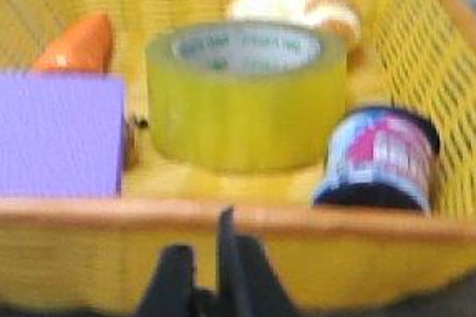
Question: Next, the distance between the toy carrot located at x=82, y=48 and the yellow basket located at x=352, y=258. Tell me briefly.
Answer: Roughly 273 mm.

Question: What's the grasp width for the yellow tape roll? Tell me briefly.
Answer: I'd estimate 104 mm.

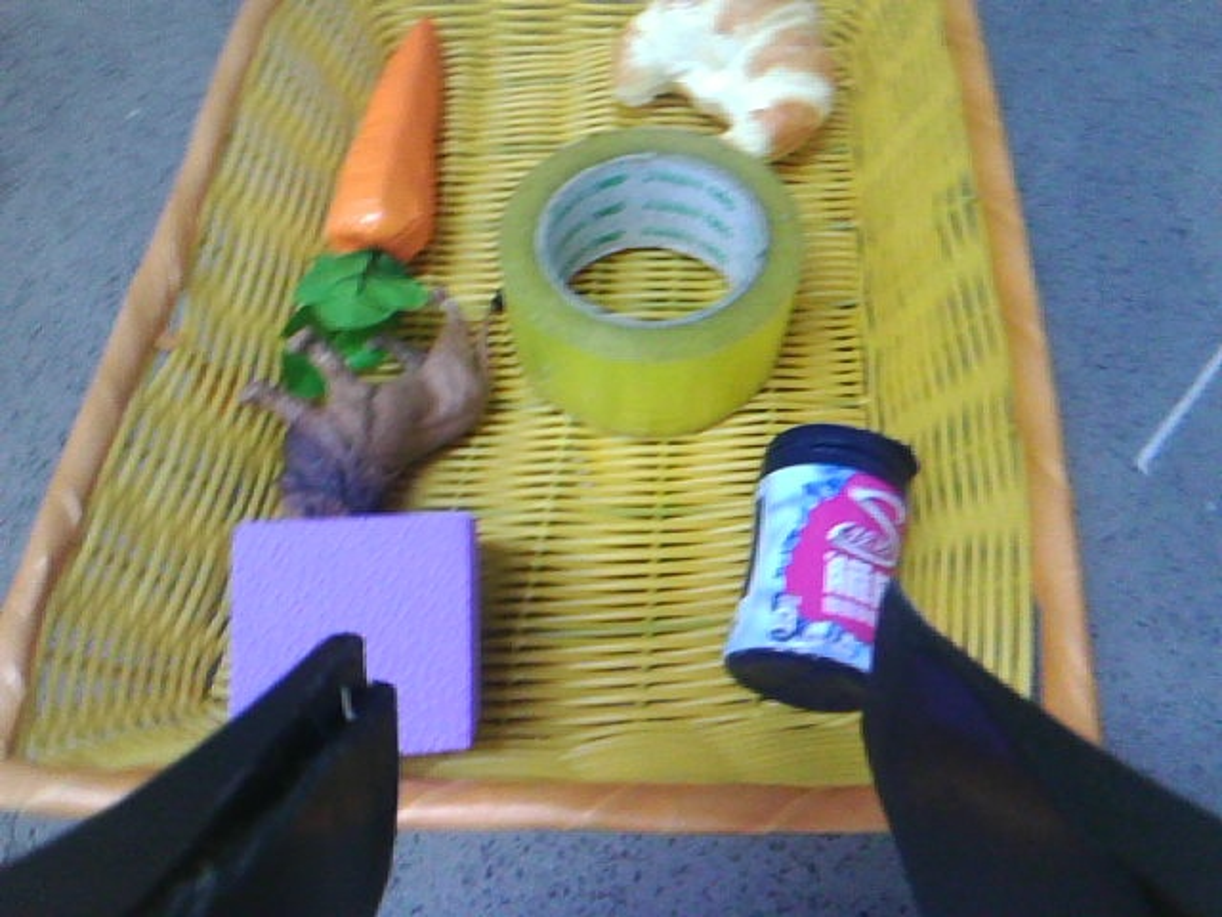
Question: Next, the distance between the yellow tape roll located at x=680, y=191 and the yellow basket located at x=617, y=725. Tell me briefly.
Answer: Roughly 202 mm.

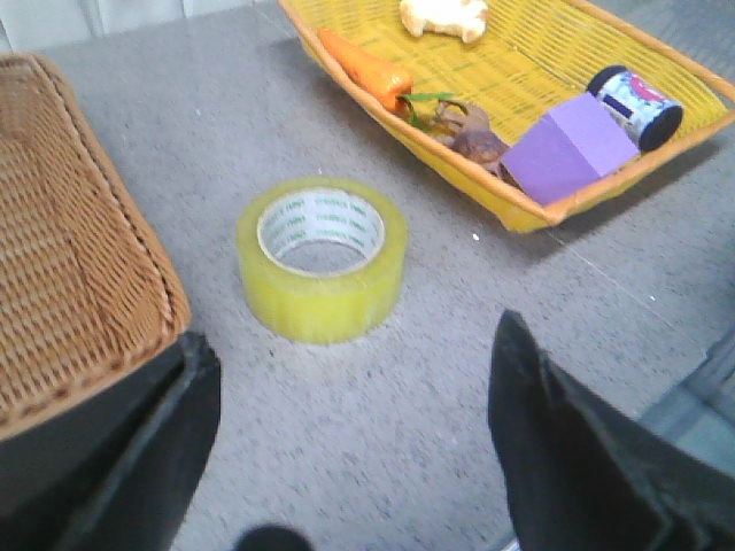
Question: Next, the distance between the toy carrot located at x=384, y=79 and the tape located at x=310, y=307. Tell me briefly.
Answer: Roughly 265 mm.

